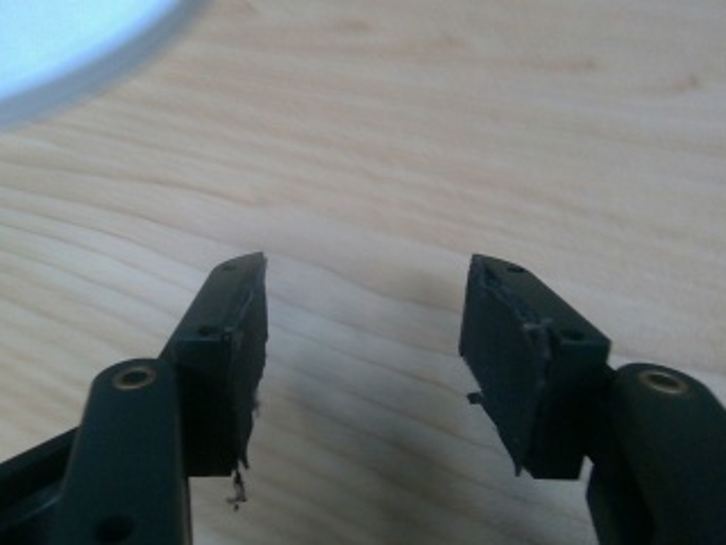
estimated depth of the spot at (182, 366) (m):
0.070
the spot at (71, 298) distance to camera (m):
0.127
the spot at (432, 294) depth (m):
0.131
the spot at (89, 253) camera depth (m):
0.135
